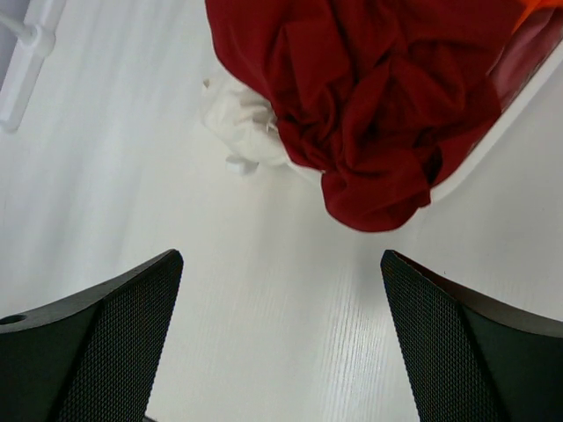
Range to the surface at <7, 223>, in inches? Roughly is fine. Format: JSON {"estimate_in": 24}
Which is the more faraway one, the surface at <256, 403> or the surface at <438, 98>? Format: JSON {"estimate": "surface at <256, 403>"}
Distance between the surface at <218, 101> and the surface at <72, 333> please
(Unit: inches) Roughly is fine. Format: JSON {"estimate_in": 13}
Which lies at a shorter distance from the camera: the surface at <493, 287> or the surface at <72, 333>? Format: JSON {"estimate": "surface at <72, 333>"}
